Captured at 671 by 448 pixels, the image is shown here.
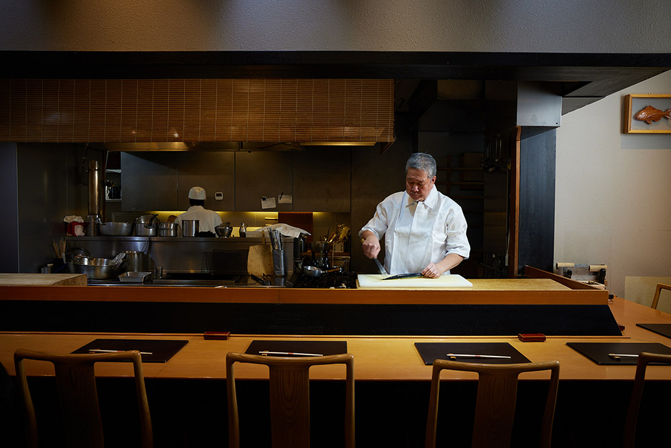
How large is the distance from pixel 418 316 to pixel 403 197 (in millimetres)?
1218

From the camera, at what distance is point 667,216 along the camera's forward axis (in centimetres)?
385

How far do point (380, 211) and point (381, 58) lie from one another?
4.44ft

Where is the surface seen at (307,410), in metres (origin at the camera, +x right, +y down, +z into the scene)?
(-0.09, 0.58, 1.32)

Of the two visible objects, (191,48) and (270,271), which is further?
(270,271)

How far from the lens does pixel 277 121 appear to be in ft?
11.0

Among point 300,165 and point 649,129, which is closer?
point 649,129

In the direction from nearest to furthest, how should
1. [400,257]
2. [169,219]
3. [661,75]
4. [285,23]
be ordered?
[285,23], [400,257], [661,75], [169,219]

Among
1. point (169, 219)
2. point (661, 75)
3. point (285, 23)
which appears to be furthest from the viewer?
point (169, 219)

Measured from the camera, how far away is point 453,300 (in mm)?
2104

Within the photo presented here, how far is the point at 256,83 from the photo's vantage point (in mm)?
3375

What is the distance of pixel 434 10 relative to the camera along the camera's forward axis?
204cm

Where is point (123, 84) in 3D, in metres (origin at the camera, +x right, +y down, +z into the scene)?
(-1.73, -1.14, 3.43)

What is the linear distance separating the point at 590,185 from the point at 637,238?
649 mm

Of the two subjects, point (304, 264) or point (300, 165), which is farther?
point (300, 165)

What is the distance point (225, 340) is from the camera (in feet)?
6.71

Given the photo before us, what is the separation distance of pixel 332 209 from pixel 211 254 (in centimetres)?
218

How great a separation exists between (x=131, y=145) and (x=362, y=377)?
4.83m

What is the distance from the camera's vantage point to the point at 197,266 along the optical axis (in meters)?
4.56

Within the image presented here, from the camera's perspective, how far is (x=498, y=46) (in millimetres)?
2055

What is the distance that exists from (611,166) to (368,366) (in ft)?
11.2

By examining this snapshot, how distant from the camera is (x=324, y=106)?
3.32m

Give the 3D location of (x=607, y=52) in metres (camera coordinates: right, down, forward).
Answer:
(1.33, -0.84, 2.06)
